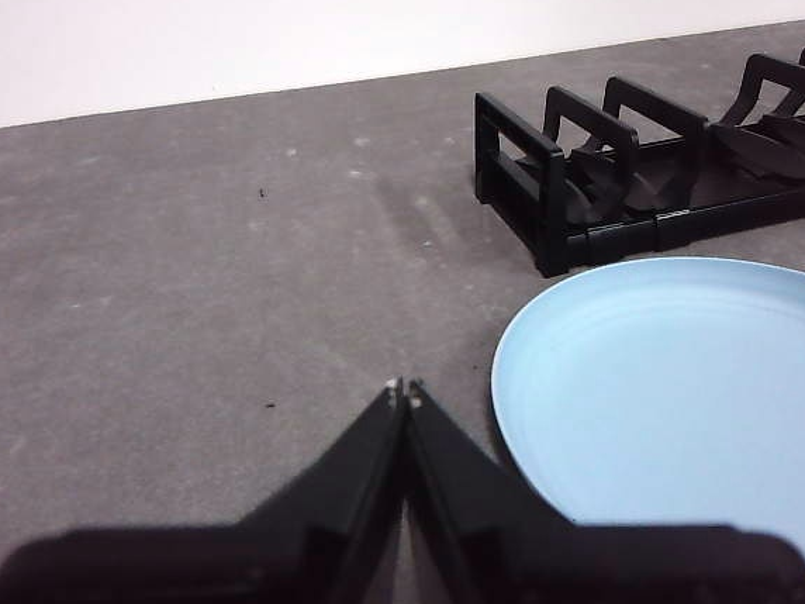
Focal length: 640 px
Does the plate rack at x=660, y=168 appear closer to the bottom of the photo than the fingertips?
No.
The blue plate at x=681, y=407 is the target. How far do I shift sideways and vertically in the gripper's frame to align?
Right by 12.2 cm, down by 8.2 cm.
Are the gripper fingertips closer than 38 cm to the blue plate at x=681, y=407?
Yes.
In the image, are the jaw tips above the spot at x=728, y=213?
No.
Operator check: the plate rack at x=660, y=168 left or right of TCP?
Right.
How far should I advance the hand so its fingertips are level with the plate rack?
Approx. 34.7 cm.
